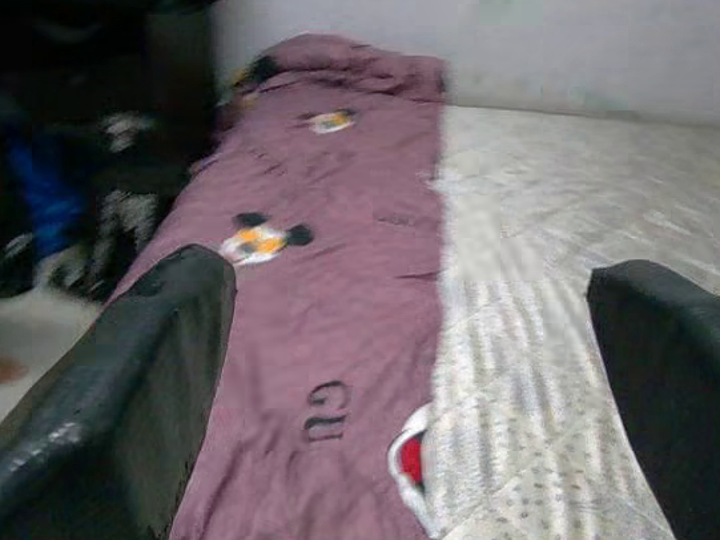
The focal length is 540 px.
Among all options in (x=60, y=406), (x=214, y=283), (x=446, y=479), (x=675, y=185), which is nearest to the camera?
(x=60, y=406)

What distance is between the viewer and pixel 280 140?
3.523ft

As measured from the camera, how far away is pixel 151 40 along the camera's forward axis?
3.414 feet

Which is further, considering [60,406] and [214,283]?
[214,283]

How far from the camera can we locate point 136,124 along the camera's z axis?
1155mm

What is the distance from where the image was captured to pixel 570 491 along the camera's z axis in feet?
1.693

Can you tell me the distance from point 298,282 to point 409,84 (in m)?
0.747

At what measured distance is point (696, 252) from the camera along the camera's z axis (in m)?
0.870

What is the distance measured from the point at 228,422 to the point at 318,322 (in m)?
0.172

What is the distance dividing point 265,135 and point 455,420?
2.388 ft

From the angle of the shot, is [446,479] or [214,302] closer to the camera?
[214,302]

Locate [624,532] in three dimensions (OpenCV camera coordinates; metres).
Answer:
(0.236, 0.234, 0.485)

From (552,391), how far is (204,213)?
22.77 inches

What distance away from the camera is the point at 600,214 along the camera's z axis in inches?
37.57

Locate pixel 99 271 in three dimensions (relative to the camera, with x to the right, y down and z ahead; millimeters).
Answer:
(-580, 4, 1220)

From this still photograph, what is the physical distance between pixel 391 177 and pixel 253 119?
383 millimetres

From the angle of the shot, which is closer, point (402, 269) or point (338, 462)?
point (338, 462)

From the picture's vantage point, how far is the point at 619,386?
9.3 centimetres

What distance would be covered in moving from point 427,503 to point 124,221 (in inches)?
36.79

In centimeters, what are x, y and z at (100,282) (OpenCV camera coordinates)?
(-58.3, 2.8, 123.1)

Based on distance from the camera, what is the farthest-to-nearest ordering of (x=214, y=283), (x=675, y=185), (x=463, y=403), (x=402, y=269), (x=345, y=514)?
(x=675, y=185)
(x=402, y=269)
(x=463, y=403)
(x=345, y=514)
(x=214, y=283)

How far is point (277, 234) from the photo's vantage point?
82.5cm

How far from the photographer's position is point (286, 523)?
410mm
